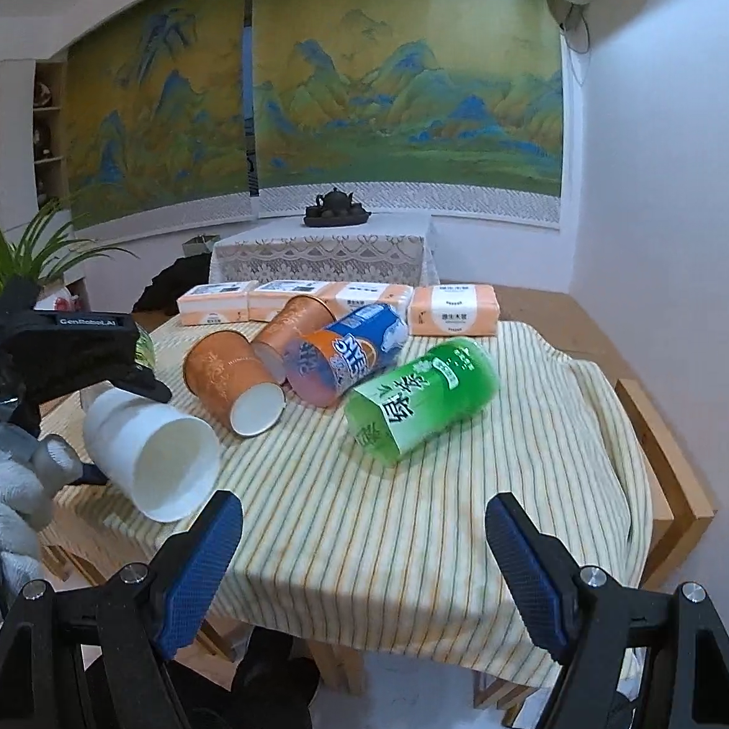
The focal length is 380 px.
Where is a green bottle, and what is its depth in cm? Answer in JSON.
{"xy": [396, 410], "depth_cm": 25.7}
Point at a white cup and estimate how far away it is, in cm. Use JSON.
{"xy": [159, 452], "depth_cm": 21.5}
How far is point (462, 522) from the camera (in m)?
0.234
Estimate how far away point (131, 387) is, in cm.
21.2
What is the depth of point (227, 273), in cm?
122.8
